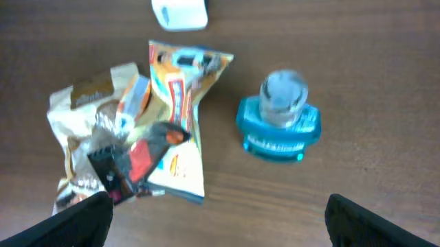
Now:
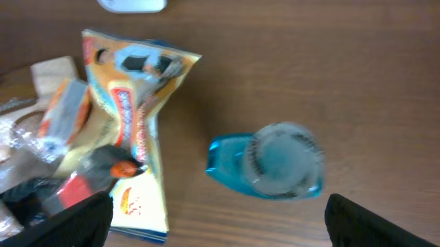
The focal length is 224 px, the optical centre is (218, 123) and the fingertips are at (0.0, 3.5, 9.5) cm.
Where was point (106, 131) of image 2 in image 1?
[162, 113]
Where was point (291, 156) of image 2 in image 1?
[289, 89]
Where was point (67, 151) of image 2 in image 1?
[132, 128]
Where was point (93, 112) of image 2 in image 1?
[151, 101]
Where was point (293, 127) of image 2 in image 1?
[291, 74]
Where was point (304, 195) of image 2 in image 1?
[297, 110]
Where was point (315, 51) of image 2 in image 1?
[329, 53]
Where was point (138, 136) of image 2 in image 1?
[187, 113]
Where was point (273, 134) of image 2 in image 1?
[277, 77]
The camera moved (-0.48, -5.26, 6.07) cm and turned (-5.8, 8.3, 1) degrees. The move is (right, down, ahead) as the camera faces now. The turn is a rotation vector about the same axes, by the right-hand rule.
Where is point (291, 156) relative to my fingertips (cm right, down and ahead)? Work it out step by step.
Match in image 1: (289, 89)
Lens distortion: small
Without the rotation = (289, 89) rotated by (5.8, -8.3, -1) degrees = (255, 66)
Disparity in y = 66 − 156 = -90 px
Pixels from centre = 66 − 123 = -57 px
Depth = (focal length × move down − pixels from centre × move ahead) / disparity = (224 × (-5.26) − (-57) × 6.07) / (-90) = (-1178.24 − (-345.99)) / (-90) = -832.25 / (-90) = 9.2 cm
Right of the camera = (x − centre x) × depth / focal length = (291 − 218) × 9.2 / 224 = 3.0 cm
Down from the camera = (y − centre y) × depth / focal length = (156 − 123) × 9.2 / 224 = 1.4 cm
Offset = (right, down, depth) − fingertips = (3.0, 1.4, 9.2) − (0.0, 3.5, 9.5) = (3.0, -2.1, -0.3) cm
Between the fingers? no
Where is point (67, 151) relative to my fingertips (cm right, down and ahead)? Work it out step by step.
Match in image 1: (132, 128)
Lens distortion: small
Without the rotation = (132, 128) rotated by (5.8, -8.3, -1) degrees = (92, 107)
Disparity in y = 107 − 151 = -44 px
Pixels from centre = 107 − 123 = -16 px
Depth = (focal length × move down − pixels from centre × move ahead) / disparity = (224 × (-5.26) − (-16) × 6.07) / (-44) = (-1178.24 − (-97.12)) / (-44) = -1081.12 / (-44) = 24.6 cm
Right of the camera ≈ -16.8 cm
Down from the camera ≈ 3.2 cm
Offset = (right, down, depth) − fingertips = (-16.8, 3.2, 24.6) − (0.0, 3.5, 9.5) = (-16.8, -0.3, 15.1) cm
Between the fingers? no
